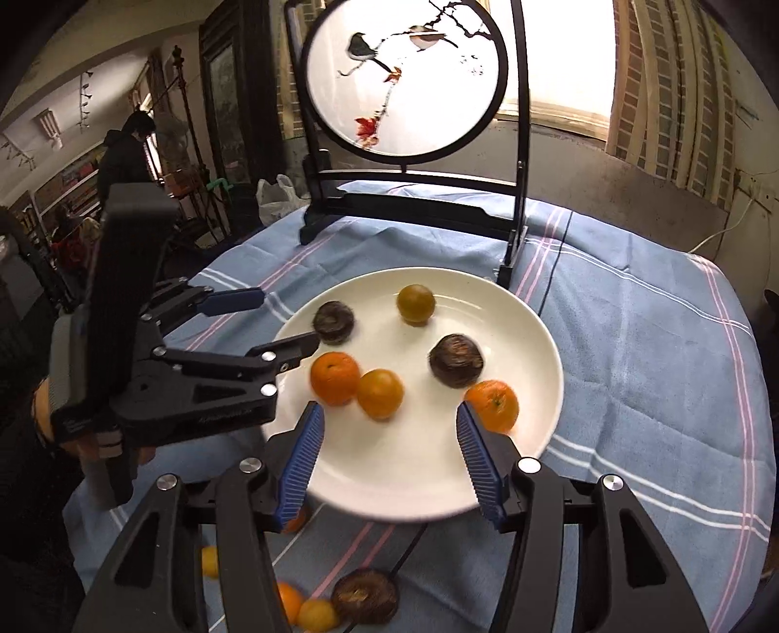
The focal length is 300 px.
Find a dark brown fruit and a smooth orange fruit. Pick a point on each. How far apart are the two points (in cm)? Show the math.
Dark brown fruit: at (455, 359), depth ≈ 23.9 cm
Smooth orange fruit: at (334, 377), depth ≈ 22.9 cm
Gap in the image plane ≈ 9.7 cm
Depth gap = 23.9 − 22.9 = 1.0 cm
Straight-line distance = √(gap in the image plane² + depth gap²) = √(9.7² + 1.0²) = 9.8 cm
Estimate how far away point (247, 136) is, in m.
1.167
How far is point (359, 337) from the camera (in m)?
0.300
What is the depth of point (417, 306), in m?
0.287
